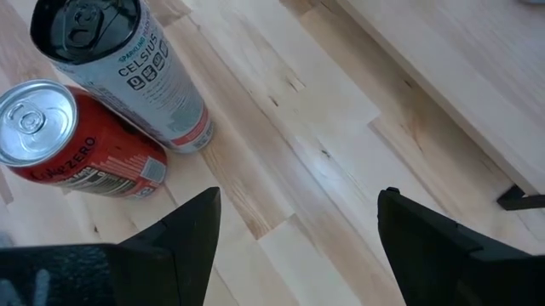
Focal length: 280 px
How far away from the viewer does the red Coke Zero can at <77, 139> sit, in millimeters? 160mm
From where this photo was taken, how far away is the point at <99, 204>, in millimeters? 266mm
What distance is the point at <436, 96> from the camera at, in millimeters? 240mm
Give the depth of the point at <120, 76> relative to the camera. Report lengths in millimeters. 147mm
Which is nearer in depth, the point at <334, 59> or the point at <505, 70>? the point at <505, 70>
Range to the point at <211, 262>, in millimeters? 93mm
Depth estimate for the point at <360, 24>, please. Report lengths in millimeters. 268mm
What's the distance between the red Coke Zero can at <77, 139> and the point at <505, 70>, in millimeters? 331mm
